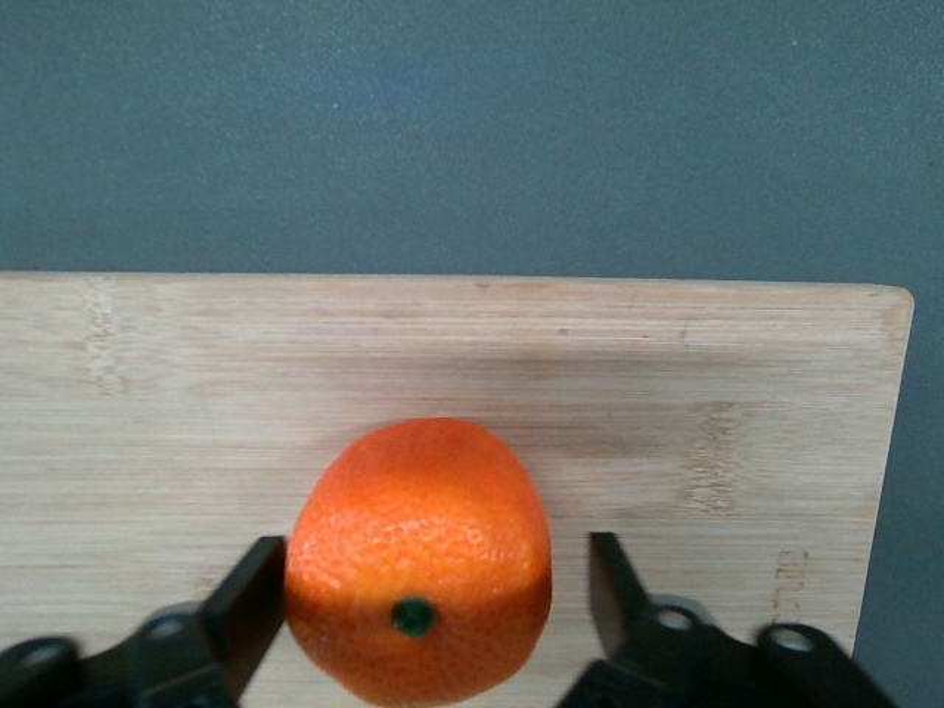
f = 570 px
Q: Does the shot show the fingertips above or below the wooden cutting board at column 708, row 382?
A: The fingertips appear below the wooden cutting board at column 708, row 382 in the shot.
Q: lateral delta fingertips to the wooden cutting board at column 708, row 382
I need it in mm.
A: 80 mm to the right or so.
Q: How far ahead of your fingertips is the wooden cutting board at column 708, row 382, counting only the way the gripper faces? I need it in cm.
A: Around 1.3 cm to go.
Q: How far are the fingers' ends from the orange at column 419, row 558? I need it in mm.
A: roughly 51 mm
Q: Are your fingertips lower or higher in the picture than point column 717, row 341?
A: In the picture, the fingertips appear lower than point column 717, row 341.
